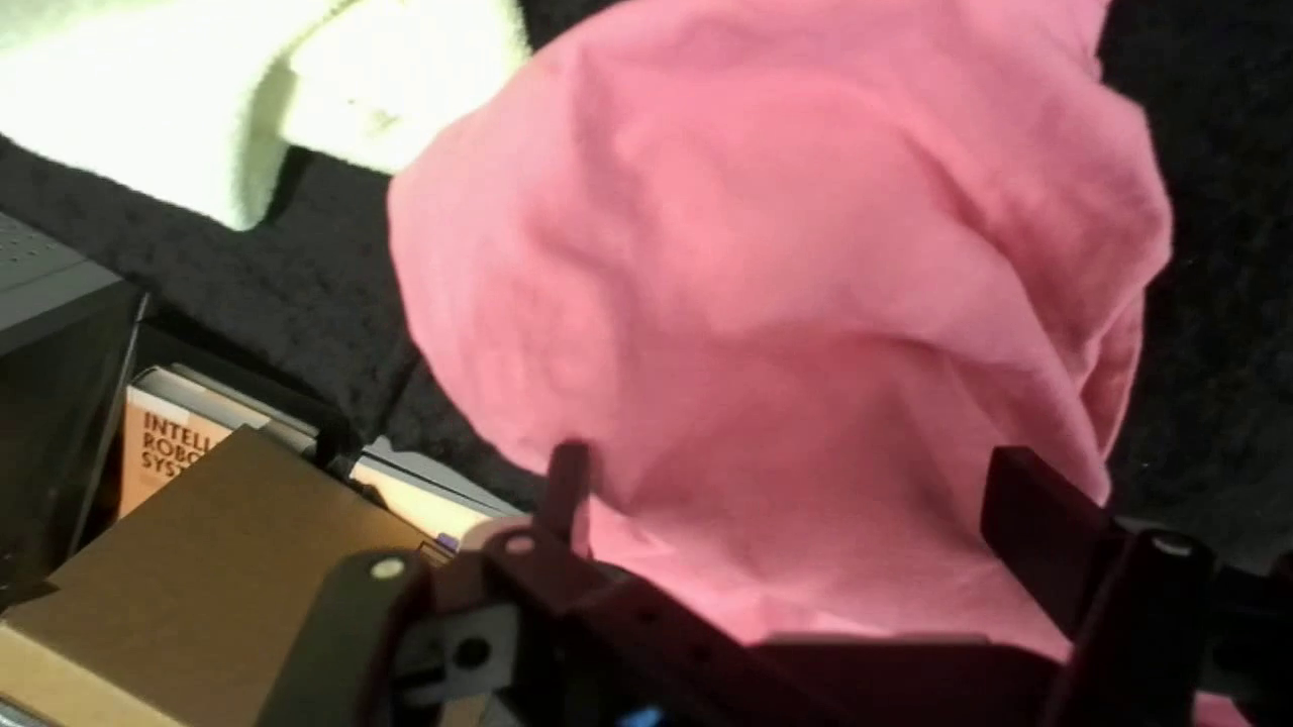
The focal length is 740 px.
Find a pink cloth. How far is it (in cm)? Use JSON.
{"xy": [779, 238], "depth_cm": 17.0}
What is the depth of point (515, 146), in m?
0.155
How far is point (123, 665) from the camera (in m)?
0.528
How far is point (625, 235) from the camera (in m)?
0.164
